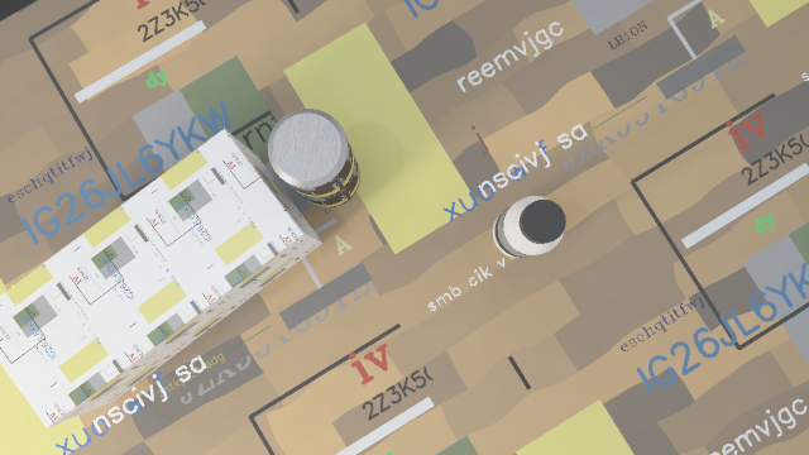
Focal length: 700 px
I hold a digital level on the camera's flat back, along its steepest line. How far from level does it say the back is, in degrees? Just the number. 4
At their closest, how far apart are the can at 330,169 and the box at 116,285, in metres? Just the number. 0.011
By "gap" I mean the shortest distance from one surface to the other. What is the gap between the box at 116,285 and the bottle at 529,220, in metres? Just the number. 0.142
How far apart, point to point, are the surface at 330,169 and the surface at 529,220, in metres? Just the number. 0.139
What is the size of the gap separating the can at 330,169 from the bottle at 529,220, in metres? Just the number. 0.118
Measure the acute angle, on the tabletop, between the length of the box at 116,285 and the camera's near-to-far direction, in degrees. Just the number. 54
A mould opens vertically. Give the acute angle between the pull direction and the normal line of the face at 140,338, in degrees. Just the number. 0
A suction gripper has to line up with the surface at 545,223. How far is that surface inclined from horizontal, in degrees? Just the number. 0
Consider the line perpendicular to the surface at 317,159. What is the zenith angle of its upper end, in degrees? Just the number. 0
